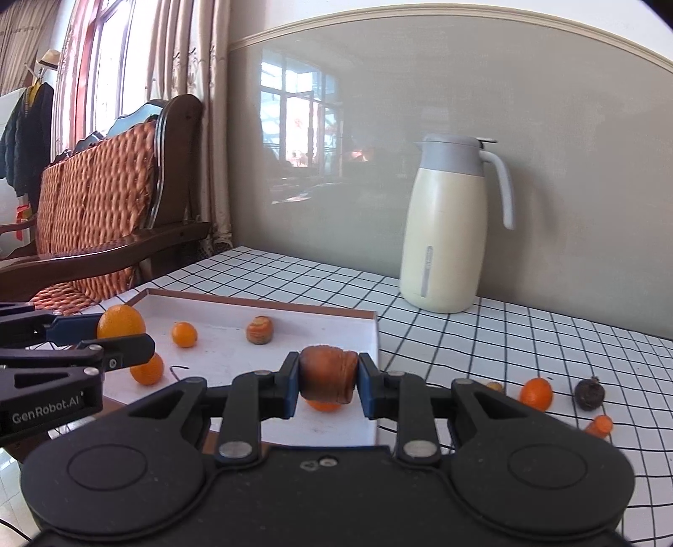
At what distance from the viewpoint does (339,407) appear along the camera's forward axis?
0.947 feet

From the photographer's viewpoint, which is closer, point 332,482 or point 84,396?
point 332,482

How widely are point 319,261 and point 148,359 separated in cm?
58.2

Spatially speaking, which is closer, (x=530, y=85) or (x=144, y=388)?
(x=144, y=388)

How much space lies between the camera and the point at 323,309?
395mm

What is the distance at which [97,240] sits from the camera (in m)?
0.77

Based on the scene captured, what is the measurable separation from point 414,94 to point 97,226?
37.01 inches

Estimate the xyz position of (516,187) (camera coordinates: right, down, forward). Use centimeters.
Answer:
(34.1, -18.1, 47.8)

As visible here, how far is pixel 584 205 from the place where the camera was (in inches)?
16.41

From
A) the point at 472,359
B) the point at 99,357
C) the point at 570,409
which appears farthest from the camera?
the point at 472,359

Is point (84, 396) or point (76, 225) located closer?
point (84, 396)

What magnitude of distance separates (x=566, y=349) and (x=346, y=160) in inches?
21.44

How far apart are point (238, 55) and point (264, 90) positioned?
0.16 m

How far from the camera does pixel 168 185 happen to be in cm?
66.7

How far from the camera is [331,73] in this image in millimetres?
566

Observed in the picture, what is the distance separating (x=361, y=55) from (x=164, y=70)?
1.927 feet

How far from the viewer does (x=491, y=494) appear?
4.1 cm

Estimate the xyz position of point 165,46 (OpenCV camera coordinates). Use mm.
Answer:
(-487, -714, 634)

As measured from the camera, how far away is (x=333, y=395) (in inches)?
4.90

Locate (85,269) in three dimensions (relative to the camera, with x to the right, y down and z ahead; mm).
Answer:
(-462, -33, 467)

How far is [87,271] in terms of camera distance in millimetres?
472

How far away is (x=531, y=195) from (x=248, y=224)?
2.194ft

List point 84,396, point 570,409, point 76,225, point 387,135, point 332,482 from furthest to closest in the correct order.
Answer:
1. point 76,225
2. point 387,135
3. point 570,409
4. point 84,396
5. point 332,482
